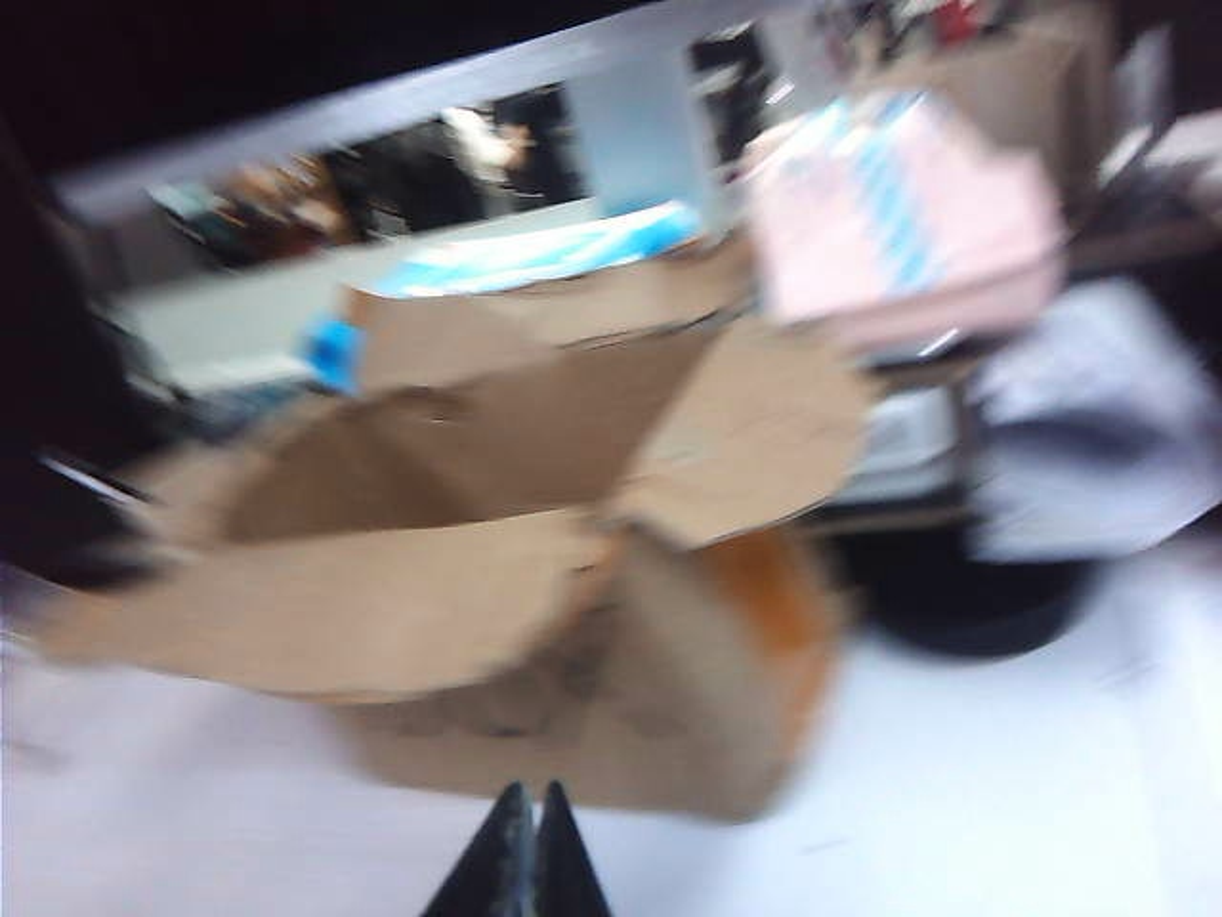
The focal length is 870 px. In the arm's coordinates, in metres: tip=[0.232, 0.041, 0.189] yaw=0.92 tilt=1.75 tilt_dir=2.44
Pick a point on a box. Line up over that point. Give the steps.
Box: at (554, 575)
Where the gripper would land: below the image
Offset right in the image ≈ -0.021 m
Offset up in the image ≈ 0.117 m
Image right, in the arm's axes = (cos(yaw), sin(yaw)) = (cos(0.92), sin(0.92)) = (0.606, 0.796)
Image up, in the arm's axes = (-sin(yaw), cos(yaw)) = (-0.796, 0.606)
Move = offset right × image right + offset up × image up = -0.021 × (0.606, 0.796) + 0.117 × (-0.796, 0.606) = (-0.106, 0.054) m
New position = tip + move = (0.232, 0.041) + (-0.106, 0.054) = (0.126, 0.095) m
Length of the move = √((-0.106)² + 0.054²) = 0.119 m
Already lined up (within 0.02 m)? 0.119 ≥ 0.02, so no
